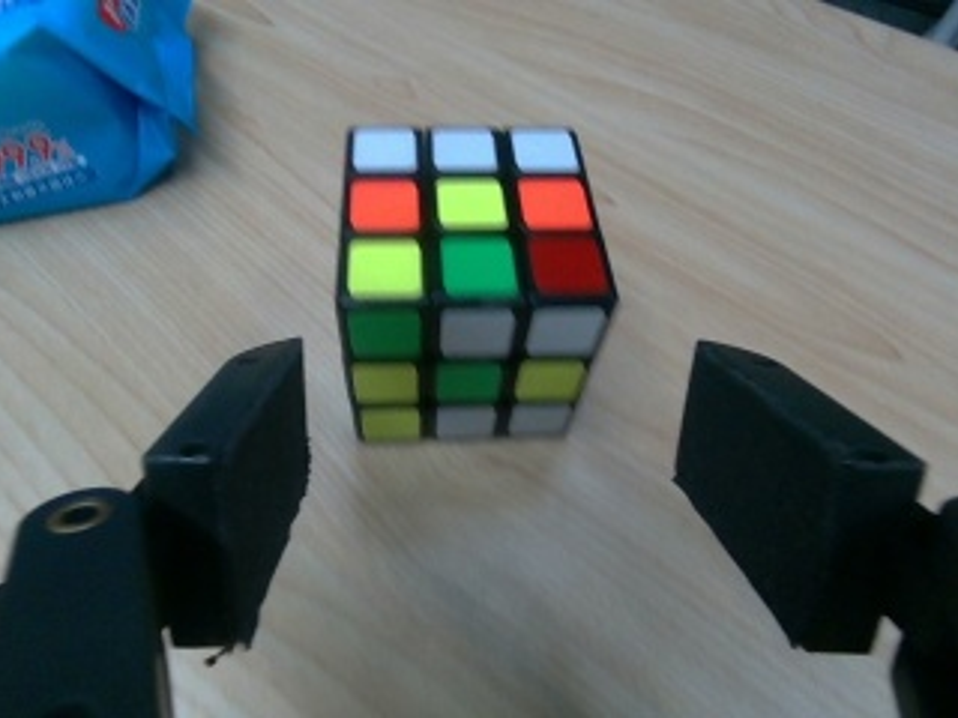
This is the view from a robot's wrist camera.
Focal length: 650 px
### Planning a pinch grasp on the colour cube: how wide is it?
53 millimeters.

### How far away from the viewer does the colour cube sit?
127 millimeters.

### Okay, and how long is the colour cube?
75 millimeters.

